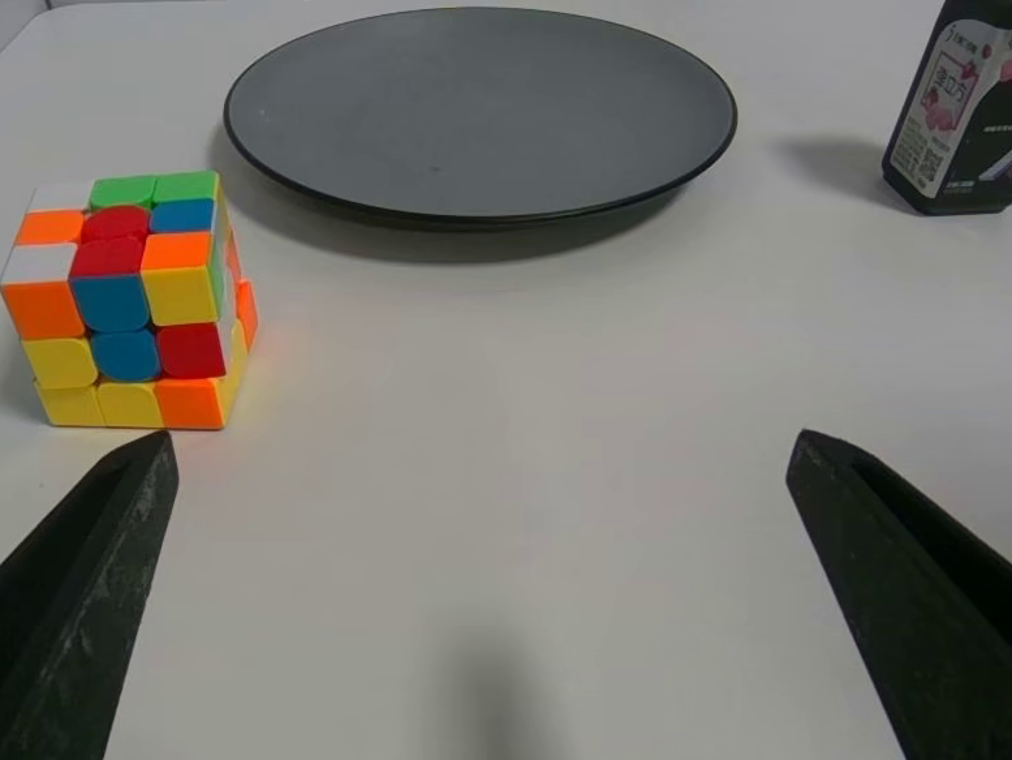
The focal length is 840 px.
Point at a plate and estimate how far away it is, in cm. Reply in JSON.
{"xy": [463, 115], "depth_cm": 39.6}
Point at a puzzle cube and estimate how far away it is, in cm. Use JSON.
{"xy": [128, 288], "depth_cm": 22.8}
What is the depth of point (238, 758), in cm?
19.1
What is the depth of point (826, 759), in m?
0.185
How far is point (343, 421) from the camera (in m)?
0.265
